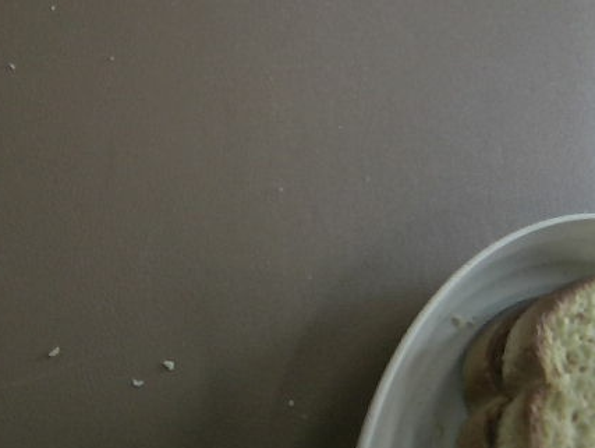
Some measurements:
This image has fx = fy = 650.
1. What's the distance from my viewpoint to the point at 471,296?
20.0 centimeters from the camera.
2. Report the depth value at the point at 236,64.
Close to 20.5 centimeters.
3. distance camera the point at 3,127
Estimated at 17.6 centimeters.
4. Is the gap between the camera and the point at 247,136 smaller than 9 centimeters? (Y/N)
N
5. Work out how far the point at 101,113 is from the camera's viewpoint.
That's 18.6 centimeters.
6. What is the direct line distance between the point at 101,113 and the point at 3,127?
About 2.6 centimeters apart.
